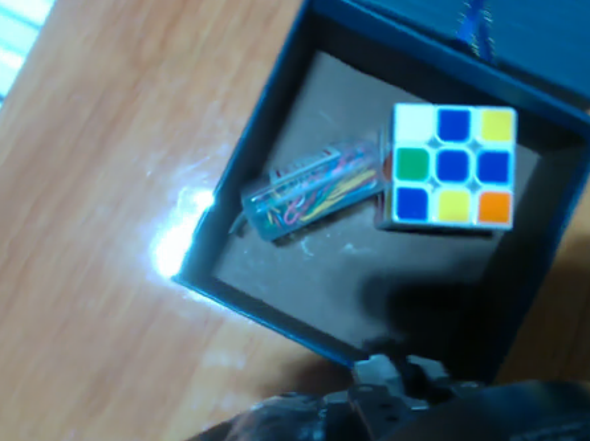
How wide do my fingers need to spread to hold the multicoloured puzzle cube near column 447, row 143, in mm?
About 58 millimeters, judging by the image.
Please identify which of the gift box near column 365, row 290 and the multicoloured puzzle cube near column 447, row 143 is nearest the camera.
Closer: the multicoloured puzzle cube
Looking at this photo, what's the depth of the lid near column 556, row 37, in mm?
Approximately 305 millimeters.
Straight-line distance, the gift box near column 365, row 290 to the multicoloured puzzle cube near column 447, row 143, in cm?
About 9.6 centimeters, straight-line.
